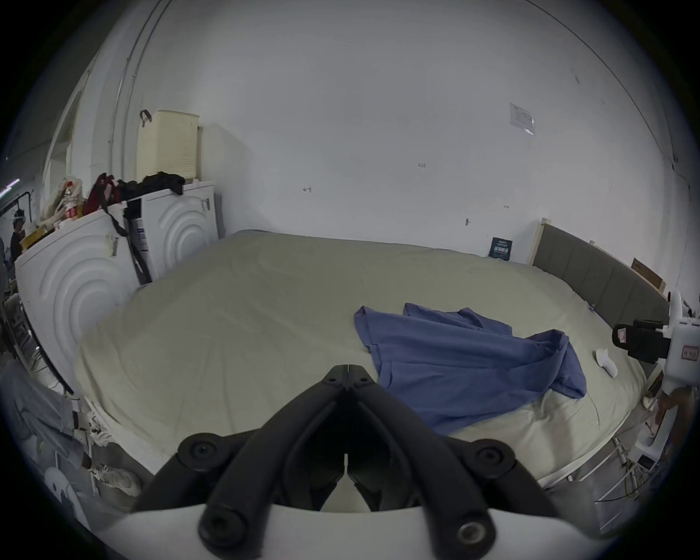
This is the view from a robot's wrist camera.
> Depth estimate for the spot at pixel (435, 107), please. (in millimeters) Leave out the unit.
845
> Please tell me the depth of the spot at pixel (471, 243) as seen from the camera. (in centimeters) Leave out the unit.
117.6
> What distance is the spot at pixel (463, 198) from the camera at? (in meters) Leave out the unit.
1.063
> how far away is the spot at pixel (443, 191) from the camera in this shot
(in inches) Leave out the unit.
41.9
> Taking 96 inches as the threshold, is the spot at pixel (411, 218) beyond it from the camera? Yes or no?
No
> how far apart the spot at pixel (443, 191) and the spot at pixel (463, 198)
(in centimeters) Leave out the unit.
13.7
